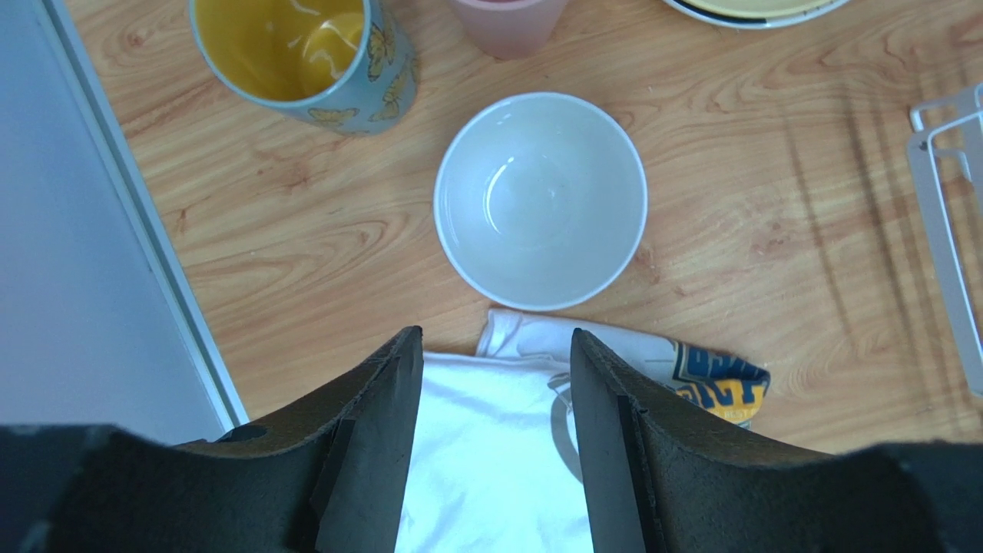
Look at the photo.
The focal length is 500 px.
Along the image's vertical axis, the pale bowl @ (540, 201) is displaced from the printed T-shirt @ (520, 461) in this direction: up.
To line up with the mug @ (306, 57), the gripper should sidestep left.
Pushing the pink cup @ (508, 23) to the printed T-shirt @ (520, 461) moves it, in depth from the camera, farther
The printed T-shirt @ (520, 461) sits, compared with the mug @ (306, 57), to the right in the photo.
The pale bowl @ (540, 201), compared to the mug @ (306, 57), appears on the right side in the image.
